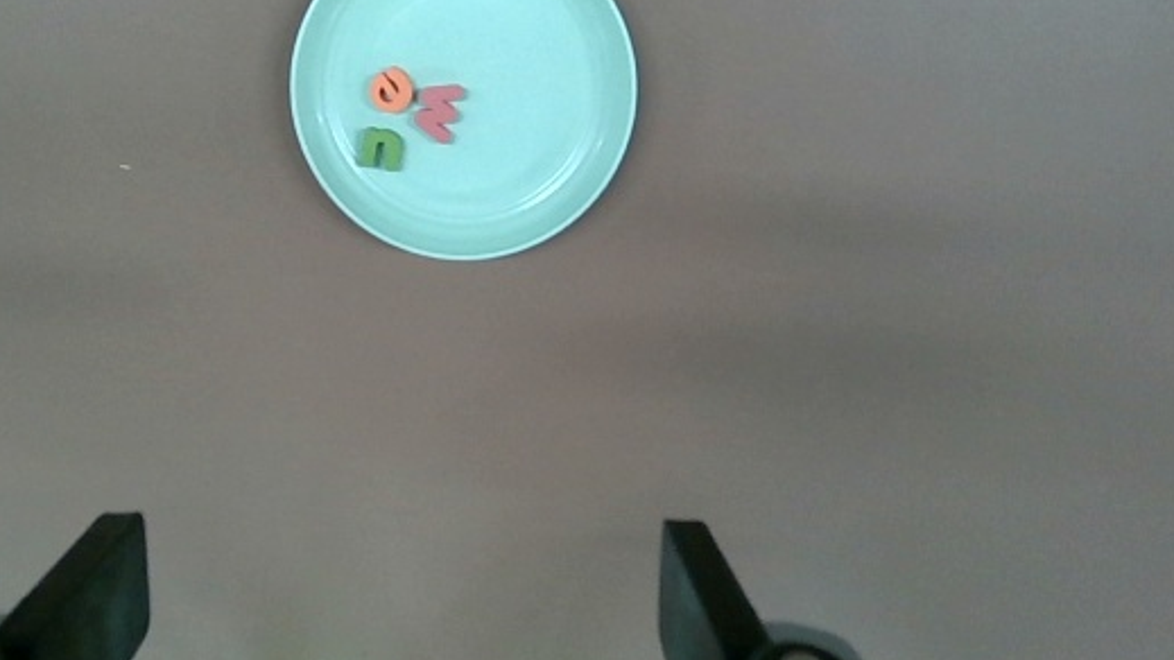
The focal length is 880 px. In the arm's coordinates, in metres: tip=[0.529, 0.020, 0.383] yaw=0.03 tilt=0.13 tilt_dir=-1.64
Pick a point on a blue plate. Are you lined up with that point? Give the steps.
Blue plate: pixel (476, 3)
Where the gripper would land: (453, 163)
Error right in the picture ~ 0.015 m
Error up in the picture ~ 0.095 m
Picture right, in the arm's axes = (cos(yaw), sin(yaw)) = (cos(0.03), sin(0.03)) = (1.000, 0.030)
Picture up, in the arm's axes = (-sin(yaw), cos(yaw)) = (-0.030, 1.000)
Move = error right * picture right + error up * picture up = 0.015 * (1.000, 0.030) + 0.095 * (-0.030, 1.000) = (0.012, 0.095) m
Target = tip + move = (0.529, 0.020) + (0.012, 0.095) = (0.541, 0.115) m
Distance to move = sqrt(0.012**2 + 0.095**2) = 0.096 m
Lined up (within 0.02 m)? 0.096 >= 0.02, so no
